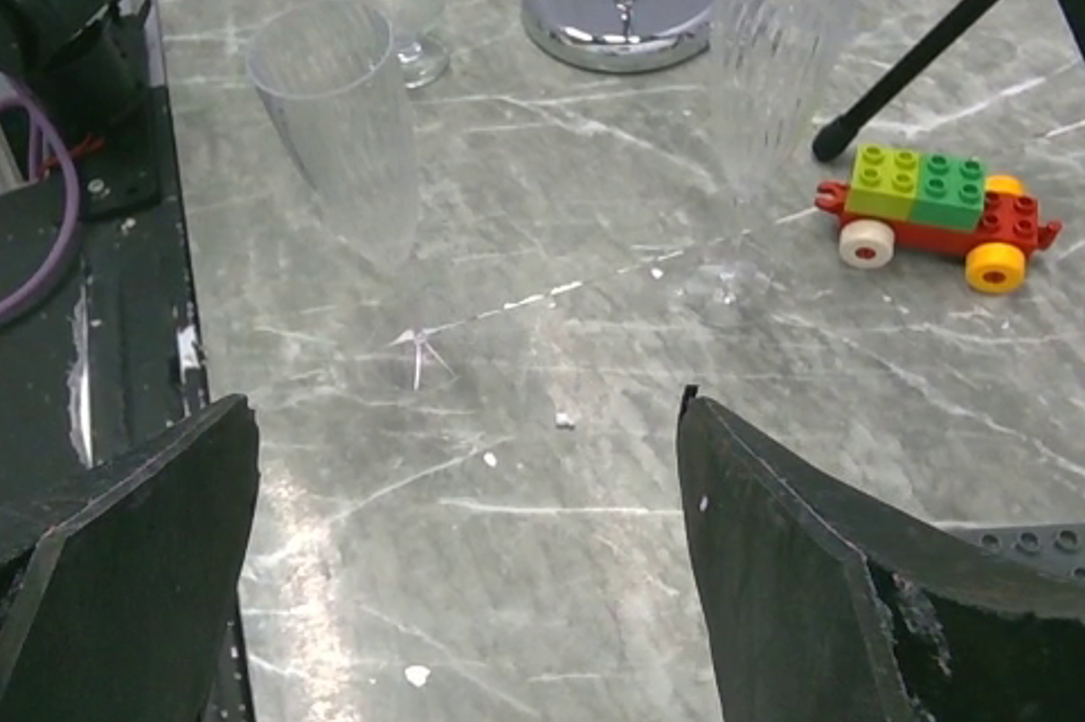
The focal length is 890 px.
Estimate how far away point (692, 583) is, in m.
0.397
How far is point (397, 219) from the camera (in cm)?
38.7
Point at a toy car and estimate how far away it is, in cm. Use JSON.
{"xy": [933, 203], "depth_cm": 44.5}
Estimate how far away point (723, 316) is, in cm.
47.3
